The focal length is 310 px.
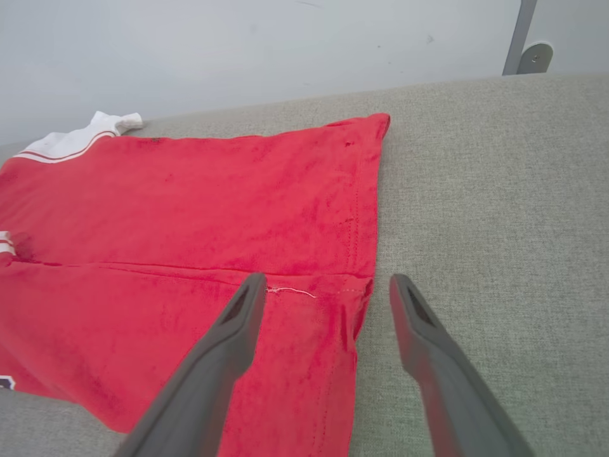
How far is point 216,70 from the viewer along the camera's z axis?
0.455 meters

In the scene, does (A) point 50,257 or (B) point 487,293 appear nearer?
(B) point 487,293

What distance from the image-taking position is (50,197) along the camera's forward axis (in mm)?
307

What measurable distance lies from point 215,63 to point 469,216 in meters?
0.410

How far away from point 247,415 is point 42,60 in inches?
23.25

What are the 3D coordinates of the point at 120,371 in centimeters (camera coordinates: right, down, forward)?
(-10.9, 8.5, 18.8)

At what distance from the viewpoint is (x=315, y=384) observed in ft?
0.516

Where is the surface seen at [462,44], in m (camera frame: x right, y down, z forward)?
(0.201, -0.235, 0.380)

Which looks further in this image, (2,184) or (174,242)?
(2,184)

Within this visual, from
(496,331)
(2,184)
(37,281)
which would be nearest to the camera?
(496,331)

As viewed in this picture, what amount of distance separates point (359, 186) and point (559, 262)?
12.7 cm

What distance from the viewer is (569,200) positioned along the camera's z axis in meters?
0.187

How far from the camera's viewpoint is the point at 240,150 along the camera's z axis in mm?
276

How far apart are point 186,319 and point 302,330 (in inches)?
2.95

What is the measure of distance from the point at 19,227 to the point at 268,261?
25.6 cm

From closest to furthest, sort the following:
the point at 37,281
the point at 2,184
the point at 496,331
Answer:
the point at 496,331 < the point at 37,281 < the point at 2,184

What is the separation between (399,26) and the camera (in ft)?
1.217

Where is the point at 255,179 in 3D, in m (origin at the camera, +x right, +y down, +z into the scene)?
(-0.038, -0.039, 0.251)

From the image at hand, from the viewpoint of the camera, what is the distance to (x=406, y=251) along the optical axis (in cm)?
19.2

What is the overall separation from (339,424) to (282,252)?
0.102m

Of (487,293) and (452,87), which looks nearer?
(487,293)

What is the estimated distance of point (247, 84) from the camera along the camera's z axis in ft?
1.534

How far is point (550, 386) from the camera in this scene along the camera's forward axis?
5.46 inches
